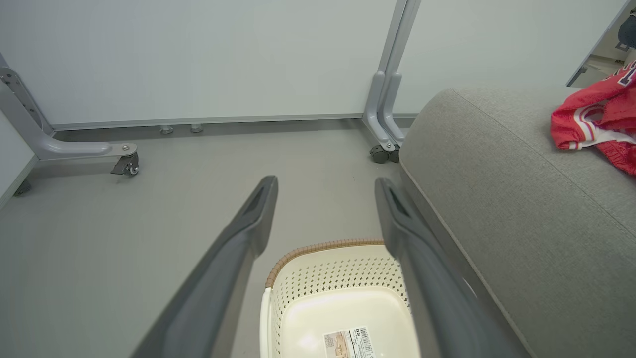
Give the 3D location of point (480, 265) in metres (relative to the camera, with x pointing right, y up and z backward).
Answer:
(0.287, -0.168, -0.425)

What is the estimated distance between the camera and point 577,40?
92.4cm

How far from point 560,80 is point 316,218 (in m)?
1.297

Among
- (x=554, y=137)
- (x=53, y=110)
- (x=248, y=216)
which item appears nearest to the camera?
(x=248, y=216)

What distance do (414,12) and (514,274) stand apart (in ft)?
2.293

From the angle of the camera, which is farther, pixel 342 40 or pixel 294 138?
pixel 294 138

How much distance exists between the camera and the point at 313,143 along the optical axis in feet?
2.758

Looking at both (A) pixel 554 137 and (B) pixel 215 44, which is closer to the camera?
(A) pixel 554 137

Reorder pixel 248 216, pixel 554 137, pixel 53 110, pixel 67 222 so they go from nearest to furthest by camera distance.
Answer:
pixel 248 216 < pixel 554 137 < pixel 67 222 < pixel 53 110

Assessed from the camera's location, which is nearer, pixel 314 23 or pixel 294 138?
pixel 314 23

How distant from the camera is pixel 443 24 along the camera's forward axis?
74.0 centimetres

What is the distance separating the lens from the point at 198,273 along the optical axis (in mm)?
66

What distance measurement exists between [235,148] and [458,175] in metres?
0.614

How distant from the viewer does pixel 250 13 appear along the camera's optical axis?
0.586 metres

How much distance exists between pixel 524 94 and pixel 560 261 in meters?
0.326

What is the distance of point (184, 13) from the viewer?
1.792 feet

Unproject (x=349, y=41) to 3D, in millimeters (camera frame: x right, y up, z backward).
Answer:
(87, 373, -703)

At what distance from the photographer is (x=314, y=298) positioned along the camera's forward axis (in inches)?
18.06

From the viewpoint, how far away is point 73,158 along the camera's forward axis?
0.558m

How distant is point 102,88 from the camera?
59.7 centimetres

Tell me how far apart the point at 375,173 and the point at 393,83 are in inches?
12.45

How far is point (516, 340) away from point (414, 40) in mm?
776

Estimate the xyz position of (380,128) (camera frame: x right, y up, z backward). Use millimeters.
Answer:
(210, 145, -833)
